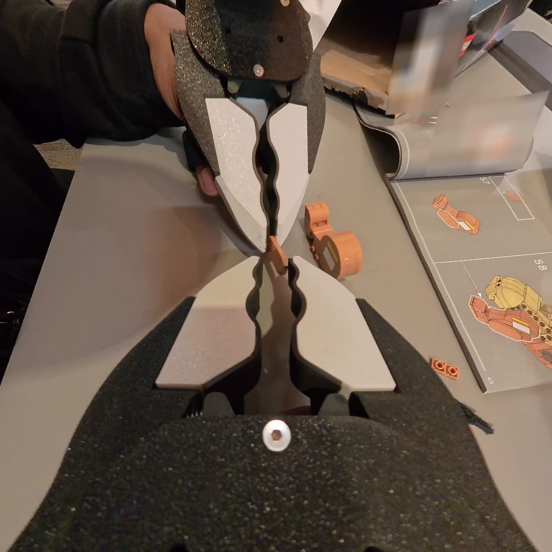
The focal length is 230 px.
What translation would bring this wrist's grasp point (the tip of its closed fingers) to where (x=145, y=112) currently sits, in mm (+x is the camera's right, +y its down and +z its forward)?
(-119, -141, 68)

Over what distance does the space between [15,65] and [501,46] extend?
2.137 ft

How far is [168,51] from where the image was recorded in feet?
0.507

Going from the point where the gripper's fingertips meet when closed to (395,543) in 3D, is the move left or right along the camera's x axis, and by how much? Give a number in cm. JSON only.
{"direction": "right", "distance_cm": 1.9}

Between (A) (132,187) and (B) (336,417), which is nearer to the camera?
(B) (336,417)

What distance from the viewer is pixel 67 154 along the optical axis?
1.317m

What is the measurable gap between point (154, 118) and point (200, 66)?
0.125 meters

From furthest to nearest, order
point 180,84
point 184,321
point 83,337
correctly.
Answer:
point 83,337 > point 180,84 > point 184,321

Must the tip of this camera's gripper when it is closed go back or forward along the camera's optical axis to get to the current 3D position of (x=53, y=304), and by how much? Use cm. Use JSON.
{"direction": "forward", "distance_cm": 2.0}

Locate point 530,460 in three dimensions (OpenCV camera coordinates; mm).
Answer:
(149, 108, 135)

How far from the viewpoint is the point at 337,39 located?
36.2cm

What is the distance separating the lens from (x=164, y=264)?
182 millimetres

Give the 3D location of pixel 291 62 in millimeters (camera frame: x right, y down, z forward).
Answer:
(9, -127, 138)

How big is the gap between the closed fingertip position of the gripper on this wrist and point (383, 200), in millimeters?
144

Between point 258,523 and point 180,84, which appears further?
point 180,84

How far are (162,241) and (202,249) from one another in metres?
0.034

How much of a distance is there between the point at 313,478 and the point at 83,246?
0.735 ft

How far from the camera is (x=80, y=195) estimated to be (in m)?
0.208

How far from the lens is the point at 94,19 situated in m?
0.177

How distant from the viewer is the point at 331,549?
36mm

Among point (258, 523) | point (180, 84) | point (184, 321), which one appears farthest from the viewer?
point (180, 84)

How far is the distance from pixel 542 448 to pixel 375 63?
17.83 inches

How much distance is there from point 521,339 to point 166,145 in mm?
350

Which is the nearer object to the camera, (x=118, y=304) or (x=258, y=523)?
(x=258, y=523)

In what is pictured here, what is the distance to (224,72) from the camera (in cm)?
12.7

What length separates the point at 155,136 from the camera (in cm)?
24.7

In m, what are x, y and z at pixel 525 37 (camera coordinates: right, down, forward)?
(0.434, -0.414, 0.402)
